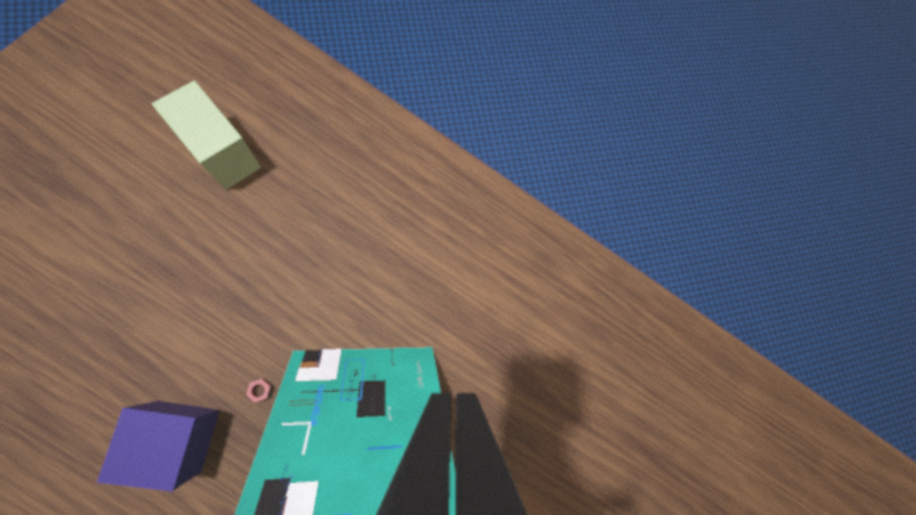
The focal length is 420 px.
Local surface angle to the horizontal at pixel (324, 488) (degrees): 56
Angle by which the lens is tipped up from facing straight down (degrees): 16
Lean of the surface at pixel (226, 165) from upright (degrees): 0
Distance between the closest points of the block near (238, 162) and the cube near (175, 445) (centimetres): 14.6
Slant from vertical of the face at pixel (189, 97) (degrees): 90
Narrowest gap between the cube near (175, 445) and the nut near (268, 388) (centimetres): 1.9
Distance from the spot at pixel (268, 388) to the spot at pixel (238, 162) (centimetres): 15.4
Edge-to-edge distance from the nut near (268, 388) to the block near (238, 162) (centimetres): 13.7
